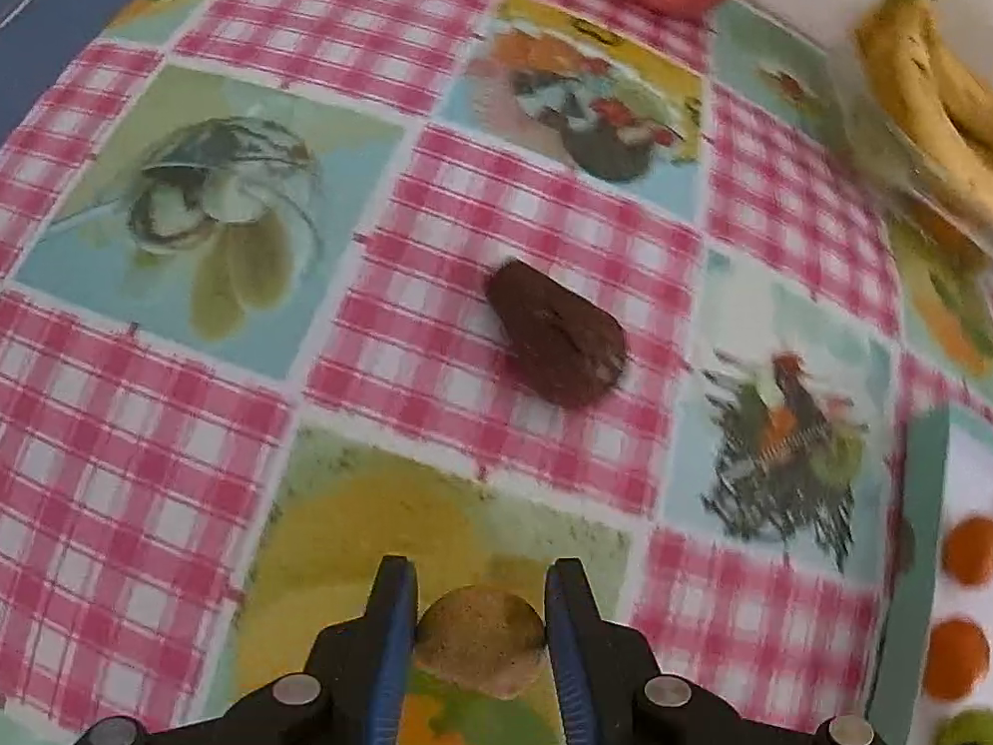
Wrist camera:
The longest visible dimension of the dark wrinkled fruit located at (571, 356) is two inches.
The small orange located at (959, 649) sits seven inches from the camera.
